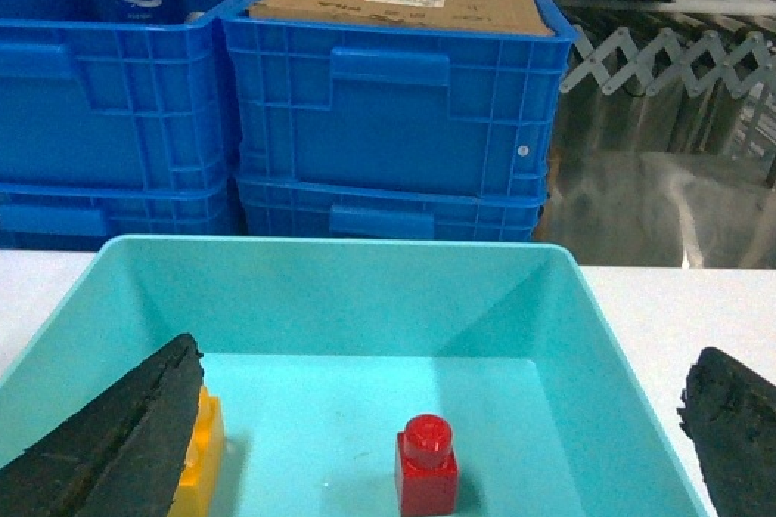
The up/down offset of the red block from the tool axis, in the end effector's frame, is twenty centimetres down.
For alignment with the blue box, the direction of travel is left.
The fingertips would come level with the red block after a forward move of thirteen centimetres.
Counting only the direction the gripper points, the blue box is ahead of the jaw tips by twenty-six centimetres.
